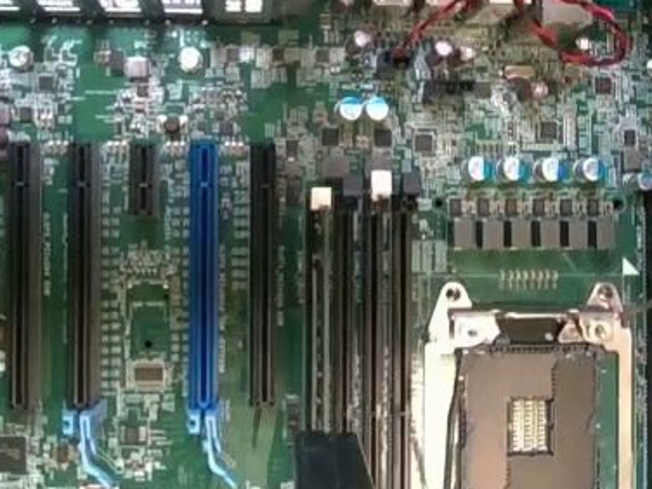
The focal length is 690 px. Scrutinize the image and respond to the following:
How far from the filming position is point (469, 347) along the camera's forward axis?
0.817ft

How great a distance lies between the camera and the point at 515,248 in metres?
0.248

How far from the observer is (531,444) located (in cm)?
25.6

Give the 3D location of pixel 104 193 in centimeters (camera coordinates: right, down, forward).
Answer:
(-7.7, -1.8, 23.2)

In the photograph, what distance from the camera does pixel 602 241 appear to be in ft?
0.821

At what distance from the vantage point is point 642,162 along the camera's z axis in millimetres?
257

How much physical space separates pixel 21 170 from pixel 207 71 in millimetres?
72

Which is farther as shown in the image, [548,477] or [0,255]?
[548,477]

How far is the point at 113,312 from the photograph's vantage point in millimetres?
235

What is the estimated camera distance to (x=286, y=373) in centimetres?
24.4

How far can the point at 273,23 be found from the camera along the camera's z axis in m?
0.238

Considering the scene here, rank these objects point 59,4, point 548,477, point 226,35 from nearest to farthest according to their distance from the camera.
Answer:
point 59,4, point 226,35, point 548,477

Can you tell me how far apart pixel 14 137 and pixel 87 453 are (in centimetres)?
10.9

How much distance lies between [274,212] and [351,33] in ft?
0.228

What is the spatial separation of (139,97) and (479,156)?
0.122m

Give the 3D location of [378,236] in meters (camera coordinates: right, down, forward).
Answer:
(0.018, -0.003, 0.242)

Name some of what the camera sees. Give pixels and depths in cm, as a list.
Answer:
- motherboard (155, 118): 23.3 cm

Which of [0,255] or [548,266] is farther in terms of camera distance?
[548,266]
